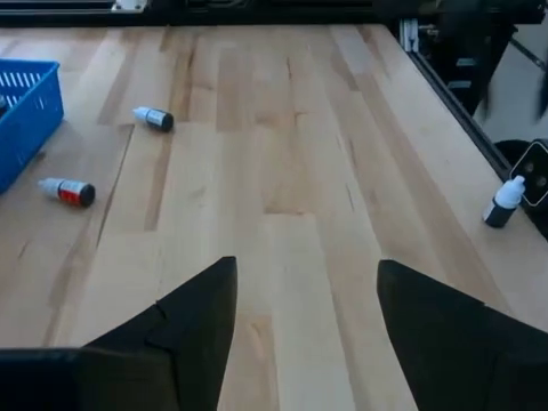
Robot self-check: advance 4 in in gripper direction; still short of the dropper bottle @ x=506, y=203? Yes
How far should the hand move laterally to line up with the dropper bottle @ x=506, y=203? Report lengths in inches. 6.8 to the right
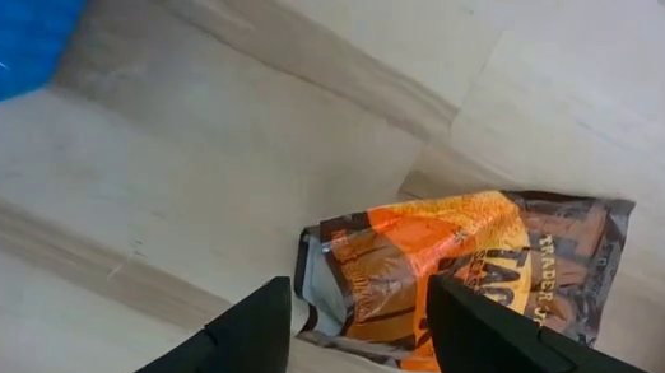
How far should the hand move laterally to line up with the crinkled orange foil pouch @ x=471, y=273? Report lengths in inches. 1.4 to the right
